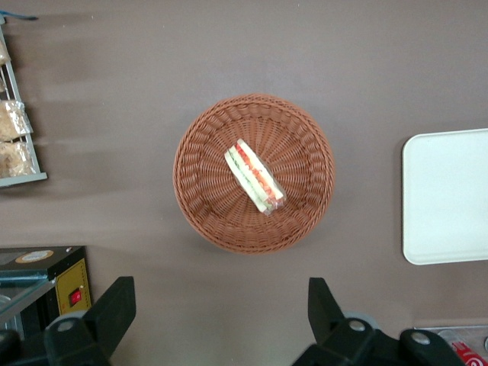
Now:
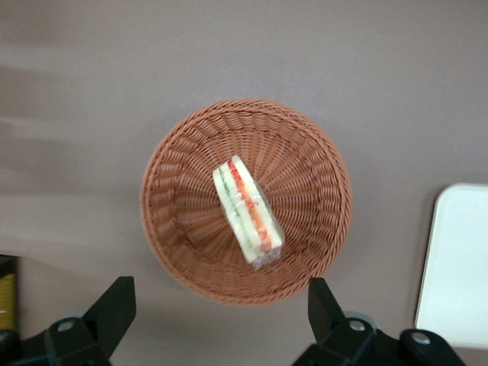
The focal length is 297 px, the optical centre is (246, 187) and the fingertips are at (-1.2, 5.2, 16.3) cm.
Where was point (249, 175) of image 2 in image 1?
[252, 152]
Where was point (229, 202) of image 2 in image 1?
[240, 173]
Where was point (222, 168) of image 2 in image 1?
[231, 151]
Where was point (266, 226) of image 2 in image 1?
[270, 185]
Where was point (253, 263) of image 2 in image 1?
[264, 212]
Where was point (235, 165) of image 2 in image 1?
[240, 146]
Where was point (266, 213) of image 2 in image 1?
[269, 176]
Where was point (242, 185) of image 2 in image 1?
[248, 159]
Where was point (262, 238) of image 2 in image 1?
[268, 193]
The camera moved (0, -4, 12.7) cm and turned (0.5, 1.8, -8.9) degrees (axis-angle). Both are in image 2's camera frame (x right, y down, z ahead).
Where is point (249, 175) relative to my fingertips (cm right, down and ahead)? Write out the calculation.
In image 1: (252, 152)
Lens distortion: small
Without the rotation = (252, 152) rotated by (-0.5, -1.8, 8.9) degrees = (248, 155)
Disparity in y = 155 - 175 = -20 px
Pixels from centre = 155 - 187 = -32 px
Depth = (focal length * move down - pixels from centre * move ahead) / disparity = (297 * (-4) - (-32) * 12.7) / (-20) = (-1188 - (-406.4)) / (-20) = -781.6 / (-20) = 39.1 cm
Right of the camera = (x - centre x) * depth / focal length = (249 - 246) * 39.1 / 297 = 0.4 cm
Down from the camera = (y - centre y) * depth / focal length = (175 - 187) * 39.1 / 297 = -1.6 cm
From the fingertips = (right, down, depth) - fingertips = (0.4, -1.6, 39.1) - (-1.2, 5.2, 16.3) = (1.6, -6.8, 22.8) cm
Would closing now pinch that exact spot? no
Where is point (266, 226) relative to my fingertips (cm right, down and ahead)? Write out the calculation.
In image 1: (270, 185)
Lens distortion: small
Without the rotation = (270, 185) rotated by (-0.5, -1.8, 8.9) degrees = (260, 191)
Disparity in y = 191 - 226 = -35 px
Pixels from centre = 191 - 187 = 4 px
Depth = (focal length * move down - pixels from centre * move ahead) / disparity = (297 * (-4) - 4 * 12.7) / (-35) = (-1188 - 50.8) / (-35) = -1238.8 / (-35) = 35.4 cm
Right of the camera: about 2.4 cm
Down from the camera: about 4.8 cm
From the fingertips = (right, down, depth) - fingertips = (2.4, 4.8, 35.4) - (-1.2, 5.2, 16.3) = (3.6, -0.4, 19.1) cm
Would closing now pinch that exact spot? no
